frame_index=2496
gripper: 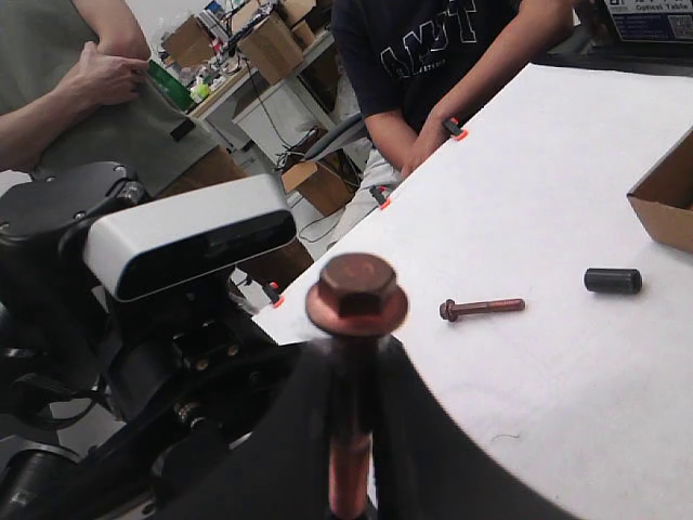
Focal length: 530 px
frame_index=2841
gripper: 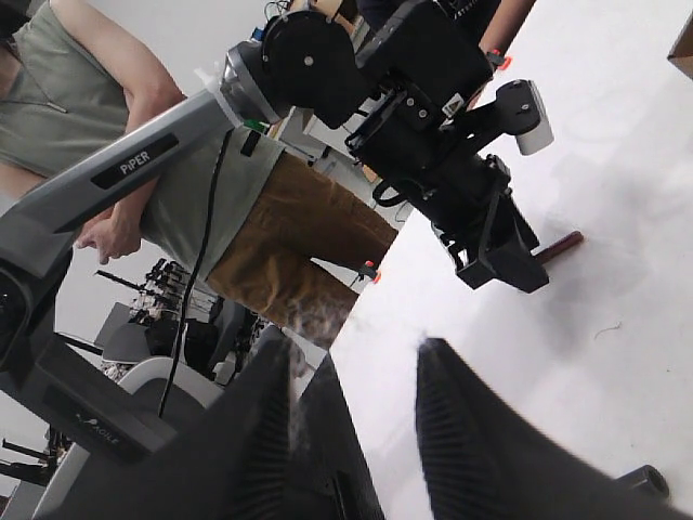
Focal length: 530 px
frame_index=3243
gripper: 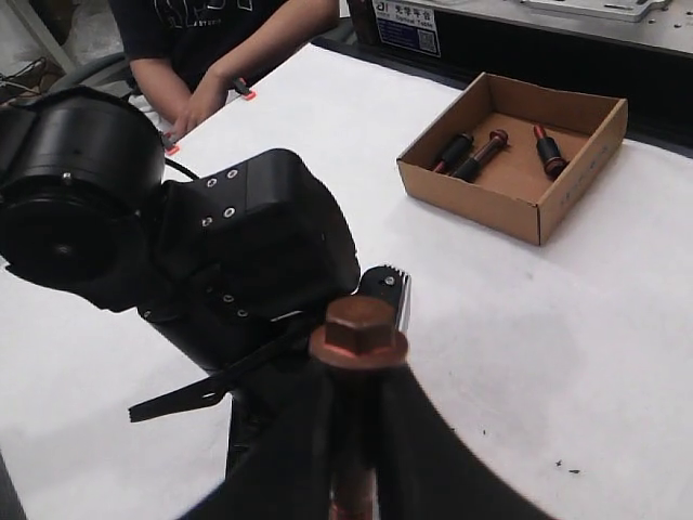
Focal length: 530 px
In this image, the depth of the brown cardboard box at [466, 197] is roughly 46.4 cm.
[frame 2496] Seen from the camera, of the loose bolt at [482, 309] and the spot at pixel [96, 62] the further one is the spot at pixel [96, 62].
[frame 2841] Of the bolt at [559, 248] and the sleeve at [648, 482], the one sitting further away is the bolt.
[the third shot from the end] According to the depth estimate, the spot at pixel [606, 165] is 45.5 cm from the camera.
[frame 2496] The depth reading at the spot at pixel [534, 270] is 42.7 cm.
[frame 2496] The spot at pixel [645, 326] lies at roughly 33.7 cm from the camera.
